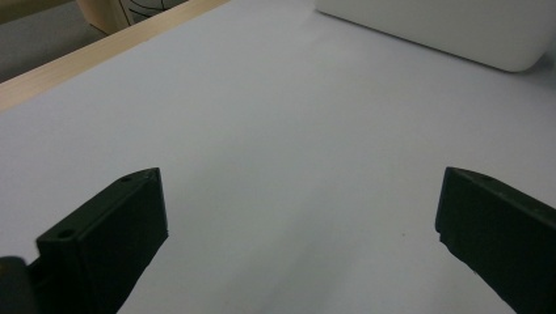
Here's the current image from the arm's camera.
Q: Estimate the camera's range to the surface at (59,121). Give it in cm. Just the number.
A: 26.3
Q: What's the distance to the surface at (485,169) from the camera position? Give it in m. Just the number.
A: 0.223
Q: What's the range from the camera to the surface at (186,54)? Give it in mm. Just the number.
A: 337
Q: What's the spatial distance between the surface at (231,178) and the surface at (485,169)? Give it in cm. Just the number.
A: 20.0
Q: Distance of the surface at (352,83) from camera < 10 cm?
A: No
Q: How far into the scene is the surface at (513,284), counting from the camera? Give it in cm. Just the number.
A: 6.9
